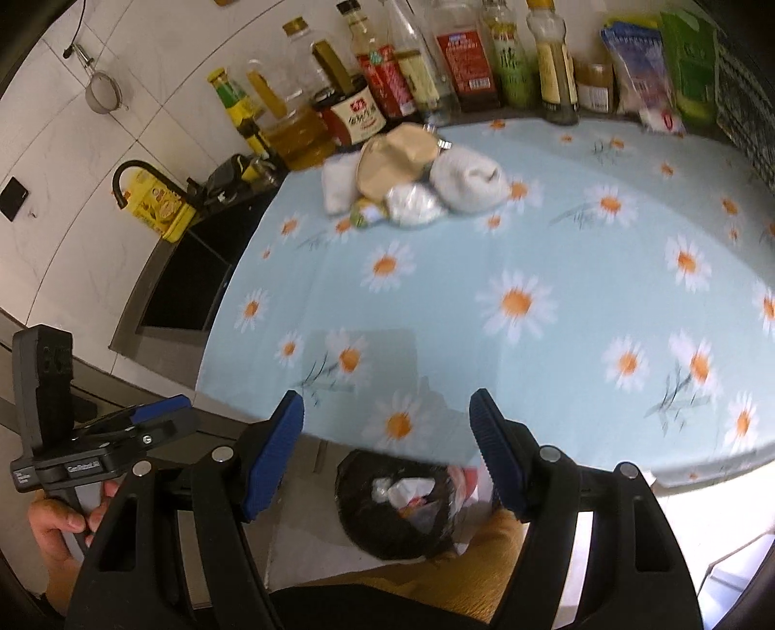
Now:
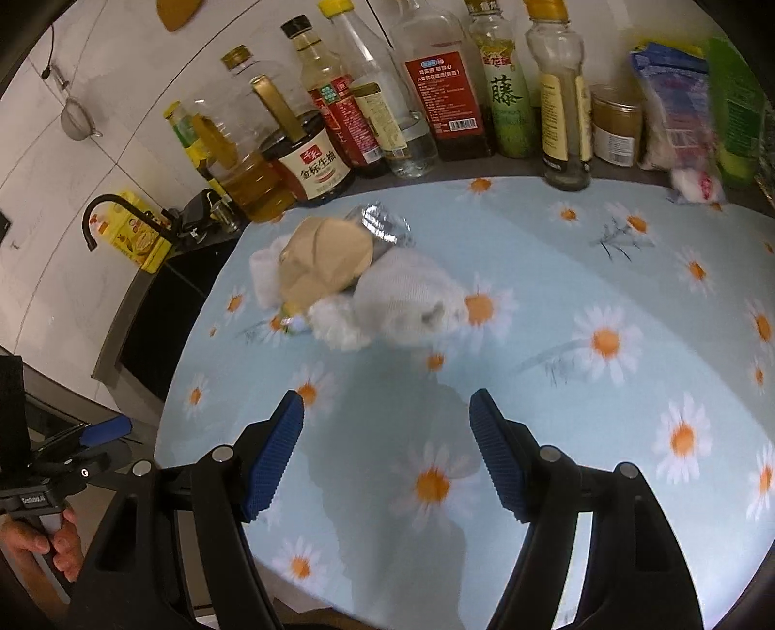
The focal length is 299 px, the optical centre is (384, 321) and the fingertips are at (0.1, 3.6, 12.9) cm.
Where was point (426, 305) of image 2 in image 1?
[488, 170]
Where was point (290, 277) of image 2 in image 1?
[371, 169]
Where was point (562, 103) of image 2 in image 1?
[553, 62]
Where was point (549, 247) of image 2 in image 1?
[557, 156]
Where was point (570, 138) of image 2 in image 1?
[561, 87]
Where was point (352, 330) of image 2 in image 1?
[431, 198]
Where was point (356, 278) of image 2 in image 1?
[430, 163]
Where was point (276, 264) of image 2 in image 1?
[354, 166]
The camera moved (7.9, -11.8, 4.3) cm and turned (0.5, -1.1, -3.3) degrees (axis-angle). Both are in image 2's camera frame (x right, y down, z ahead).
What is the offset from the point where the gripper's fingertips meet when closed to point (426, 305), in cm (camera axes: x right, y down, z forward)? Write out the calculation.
Match in image 1: (488, 170)
Lens distortion: too large to triangulate
Estimated depth ≈ 18.4 cm
Right of the camera = (x − centre x) × depth / focal length = (426 − 384) × 18.4 / 299 = 2.6 cm
Down from the camera = (y − centre y) × depth / focal length = (305 − 321) × 18.4 / 299 = -1.0 cm
Offset = (right, down, depth) − fingertips = (2.6, -1.0, 18.4) − (0.1, 3.6, 12.9) = (2.5, -4.6, 5.5) cm
Would closing now pinch that exact spot? no
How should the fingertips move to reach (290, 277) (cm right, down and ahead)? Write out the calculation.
Match in image 1: (371, 169)
Lens distortion: too large to triangulate
Estimated depth ≈ 23.9 cm
Right of the camera ≈ -7.8 cm
Down from the camera ≈ -3.7 cm
Offset = (right, down, depth) − fingertips = (-7.8, -3.7, 23.9) − (0.1, 3.6, 12.9) = (-7.9, -7.3, 11.0) cm
Would closing now pinch that exact spot? no
